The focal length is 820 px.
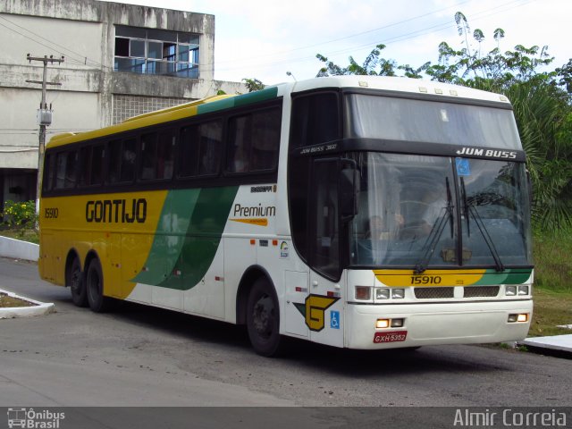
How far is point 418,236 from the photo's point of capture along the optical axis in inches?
366

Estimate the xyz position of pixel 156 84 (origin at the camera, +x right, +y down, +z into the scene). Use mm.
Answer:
(-7838, -7892, 49938)

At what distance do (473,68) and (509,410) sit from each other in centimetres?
2131

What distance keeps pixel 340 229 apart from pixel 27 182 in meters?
47.4

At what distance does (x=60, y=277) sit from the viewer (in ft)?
57.8

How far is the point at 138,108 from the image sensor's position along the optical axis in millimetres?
49625

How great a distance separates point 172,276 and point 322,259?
4.23 m

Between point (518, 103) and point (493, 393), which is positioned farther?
point (518, 103)

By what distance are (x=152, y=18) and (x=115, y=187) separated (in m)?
37.7

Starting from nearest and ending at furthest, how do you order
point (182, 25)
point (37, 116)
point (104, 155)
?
point (104, 155), point (37, 116), point (182, 25)

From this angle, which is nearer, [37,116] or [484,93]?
[484,93]

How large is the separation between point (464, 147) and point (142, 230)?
6320 mm

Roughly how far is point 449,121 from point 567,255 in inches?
433

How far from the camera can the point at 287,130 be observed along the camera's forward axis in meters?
10.2

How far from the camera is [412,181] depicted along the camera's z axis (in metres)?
9.38

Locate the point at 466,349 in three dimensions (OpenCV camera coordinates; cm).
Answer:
(265, 197, 1206)

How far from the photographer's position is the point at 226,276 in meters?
11.5

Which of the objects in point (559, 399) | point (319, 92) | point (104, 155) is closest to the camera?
point (559, 399)

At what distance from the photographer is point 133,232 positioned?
14336 millimetres

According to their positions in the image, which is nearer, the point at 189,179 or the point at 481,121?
the point at 481,121

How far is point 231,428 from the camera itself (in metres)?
7.00

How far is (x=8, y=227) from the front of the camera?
46094 millimetres

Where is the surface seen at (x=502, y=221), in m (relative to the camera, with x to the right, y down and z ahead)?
(2.59, 0.08, 9.84)
